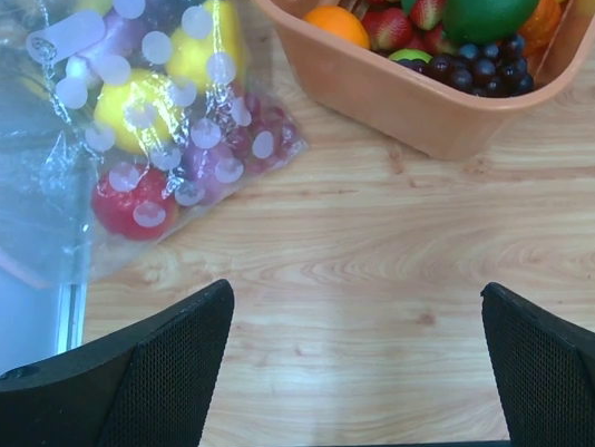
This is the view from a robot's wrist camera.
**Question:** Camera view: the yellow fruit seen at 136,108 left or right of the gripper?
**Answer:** left

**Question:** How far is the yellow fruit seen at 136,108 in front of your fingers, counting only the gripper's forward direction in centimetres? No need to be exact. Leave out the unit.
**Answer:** 24

